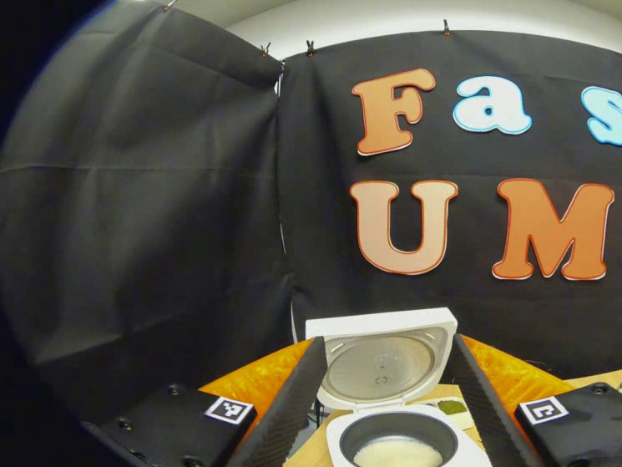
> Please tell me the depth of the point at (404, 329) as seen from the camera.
326 millimeters
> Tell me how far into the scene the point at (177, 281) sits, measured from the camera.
608 millimeters
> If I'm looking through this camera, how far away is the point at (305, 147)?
946 millimeters
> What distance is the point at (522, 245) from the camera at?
543 millimeters
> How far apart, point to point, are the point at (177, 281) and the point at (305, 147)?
672 millimeters
